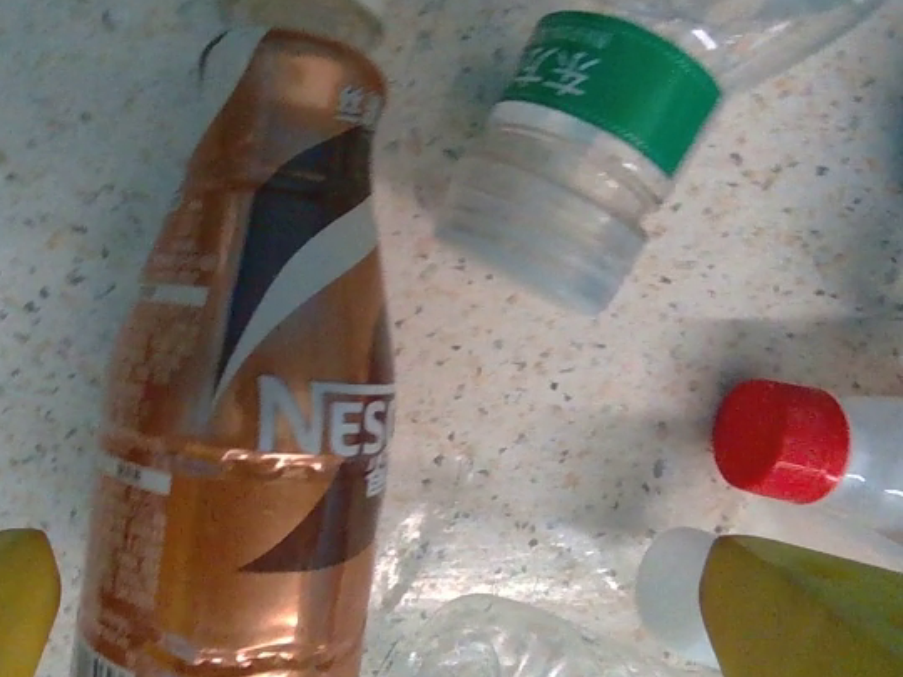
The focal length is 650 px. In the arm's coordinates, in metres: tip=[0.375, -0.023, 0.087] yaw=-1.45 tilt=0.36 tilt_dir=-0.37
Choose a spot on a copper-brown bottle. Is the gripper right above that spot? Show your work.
Copper-brown bottle: pixel (253, 433)
Going straight down, the gripper lands at: (357, 508)
Gap right in the image ≈ -0.017 m
Gap up in the image ≈ 0.015 m
Image right, in the arm's axes = (cos(yaw), sin(yaw)) = (cos(-1.45), sin(-1.45)) = (0.121, -0.993)
Image up, in the arm's axes = (-sin(yaw), cos(yaw)) = (0.993, 0.121)
Move = gap right × image right + gap up × image up = -0.017 × (0.121, -0.993) + 0.015 × (0.993, 0.121) = (0.013, 0.019) m
Goal = tip + move = (0.375, -0.023) + (0.013, 0.019) = (0.388, -0.004) m
Distance to move = √(0.013² + 0.019²) = 0.023 m
Lined up (within 0.02 m)? 0.023 ≥ 0.02, so no
